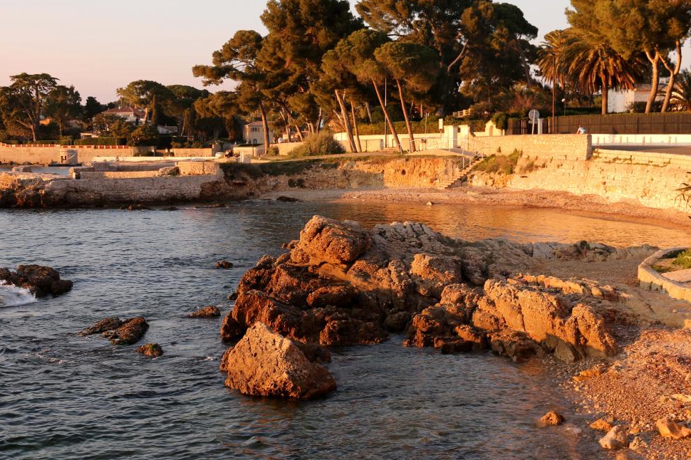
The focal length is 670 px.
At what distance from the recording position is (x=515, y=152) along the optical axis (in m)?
47.3

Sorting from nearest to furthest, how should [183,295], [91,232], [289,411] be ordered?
1. [289,411]
2. [183,295]
3. [91,232]

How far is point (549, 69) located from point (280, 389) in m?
64.1

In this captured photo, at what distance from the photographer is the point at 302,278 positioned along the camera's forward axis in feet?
59.8

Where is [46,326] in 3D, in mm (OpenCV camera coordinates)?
(-7490, 2411, 17170)

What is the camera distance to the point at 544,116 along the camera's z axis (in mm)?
64993

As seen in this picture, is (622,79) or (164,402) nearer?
(164,402)

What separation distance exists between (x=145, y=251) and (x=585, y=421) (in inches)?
861

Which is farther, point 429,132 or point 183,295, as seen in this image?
point 429,132

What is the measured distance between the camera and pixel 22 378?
1353 cm

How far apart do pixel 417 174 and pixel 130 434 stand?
41892 millimetres

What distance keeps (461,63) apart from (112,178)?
41824 mm

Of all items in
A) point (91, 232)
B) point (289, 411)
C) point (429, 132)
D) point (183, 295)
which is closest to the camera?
point (289, 411)

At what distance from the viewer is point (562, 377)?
1227 cm

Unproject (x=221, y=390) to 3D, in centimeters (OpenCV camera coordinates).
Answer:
(-227, 295, 1256)

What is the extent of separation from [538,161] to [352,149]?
24788 millimetres

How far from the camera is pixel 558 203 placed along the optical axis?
38.2 meters

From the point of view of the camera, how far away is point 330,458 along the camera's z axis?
9.82 meters

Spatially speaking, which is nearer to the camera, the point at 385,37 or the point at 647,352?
the point at 647,352

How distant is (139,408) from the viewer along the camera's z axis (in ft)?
39.0

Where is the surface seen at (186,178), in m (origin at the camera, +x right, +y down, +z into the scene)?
(-12.16, -3.97, 51.58)

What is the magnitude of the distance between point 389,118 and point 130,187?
2353cm

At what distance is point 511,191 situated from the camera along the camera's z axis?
43701 millimetres
